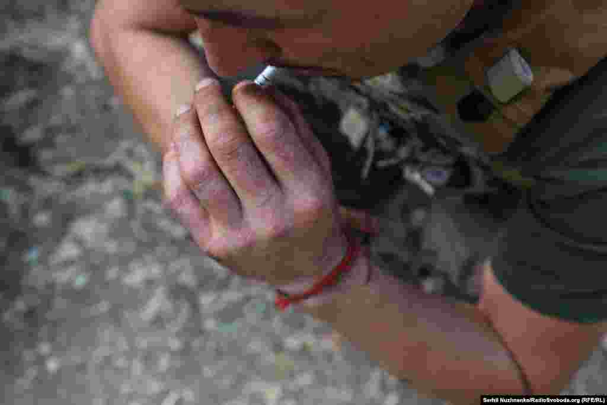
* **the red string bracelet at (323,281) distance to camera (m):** 0.66
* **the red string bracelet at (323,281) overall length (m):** 0.06
